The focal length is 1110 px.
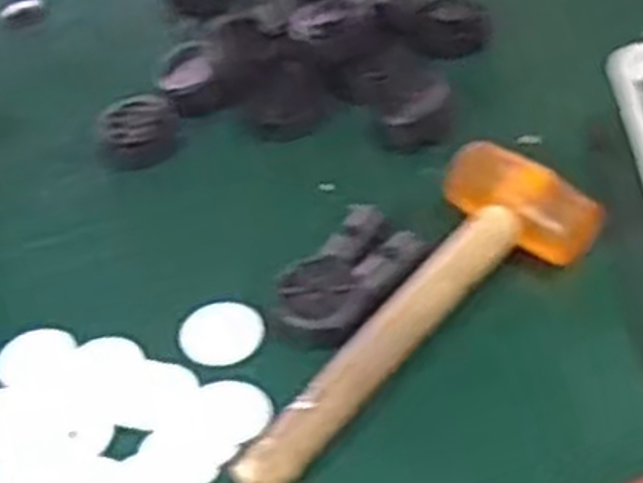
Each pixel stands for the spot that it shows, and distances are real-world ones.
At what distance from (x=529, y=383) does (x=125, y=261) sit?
0.28 metres

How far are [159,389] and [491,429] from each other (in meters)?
0.21

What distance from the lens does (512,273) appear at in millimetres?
704

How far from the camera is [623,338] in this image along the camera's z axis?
678 millimetres

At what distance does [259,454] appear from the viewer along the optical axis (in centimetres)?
62.1

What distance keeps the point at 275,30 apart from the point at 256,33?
0.03 meters

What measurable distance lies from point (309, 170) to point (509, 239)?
0.17 m

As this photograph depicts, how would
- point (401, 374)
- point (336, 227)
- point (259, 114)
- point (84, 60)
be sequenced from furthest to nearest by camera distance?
point (84, 60), point (259, 114), point (336, 227), point (401, 374)

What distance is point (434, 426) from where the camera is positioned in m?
0.66

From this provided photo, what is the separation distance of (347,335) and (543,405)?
126 mm

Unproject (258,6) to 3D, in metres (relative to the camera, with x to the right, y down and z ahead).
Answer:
(-0.050, -0.185, 0.883)

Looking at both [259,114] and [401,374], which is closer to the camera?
[401,374]

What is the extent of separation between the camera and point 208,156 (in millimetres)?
814

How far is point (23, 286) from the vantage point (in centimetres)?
75.5

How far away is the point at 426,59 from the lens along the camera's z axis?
2.717ft

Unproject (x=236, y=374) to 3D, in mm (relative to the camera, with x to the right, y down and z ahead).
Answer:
(-53, 83, 694)

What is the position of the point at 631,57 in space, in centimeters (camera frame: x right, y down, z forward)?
(20.7, -12.2, 74.2)

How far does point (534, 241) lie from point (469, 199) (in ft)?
0.17

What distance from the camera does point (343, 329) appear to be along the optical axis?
0.69 m

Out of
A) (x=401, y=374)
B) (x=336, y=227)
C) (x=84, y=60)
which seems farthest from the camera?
(x=84, y=60)

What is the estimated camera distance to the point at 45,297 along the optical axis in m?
0.75

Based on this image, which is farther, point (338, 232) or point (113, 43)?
point (113, 43)

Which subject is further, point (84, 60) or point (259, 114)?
point (84, 60)
